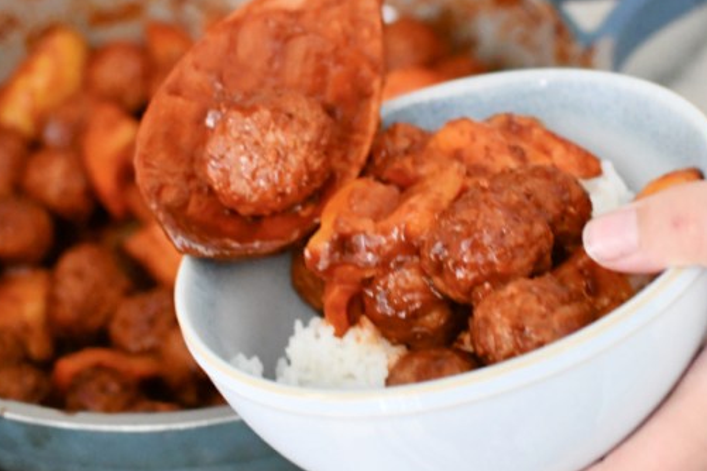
Query: Can you tell how far the pot interior at x=115, y=7 is from the camera? Answer in cm.
Result: 78.3cm, roughly.
Query: Tell me if the meatball at x=486, y=243 would slide into a 1.6cm opening without touching the sides. Answer yes or no.
Result: no
Query: What size is the bowl interior at x=545, y=95 along its longest edge? Answer in cm.
Result: Maybe 14.7cm.
